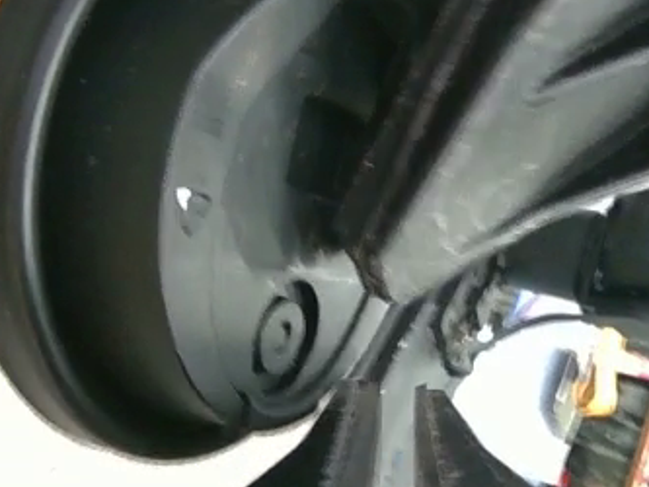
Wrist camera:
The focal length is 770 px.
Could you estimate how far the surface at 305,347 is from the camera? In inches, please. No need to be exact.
Around 5 in
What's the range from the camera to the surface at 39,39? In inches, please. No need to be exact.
Around 4 in
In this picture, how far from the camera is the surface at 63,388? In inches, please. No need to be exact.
Around 4 in
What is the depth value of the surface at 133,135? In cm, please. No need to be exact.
Around 9 cm
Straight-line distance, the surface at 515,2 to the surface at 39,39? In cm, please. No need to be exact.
Around 6 cm
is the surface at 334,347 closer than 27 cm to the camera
Yes
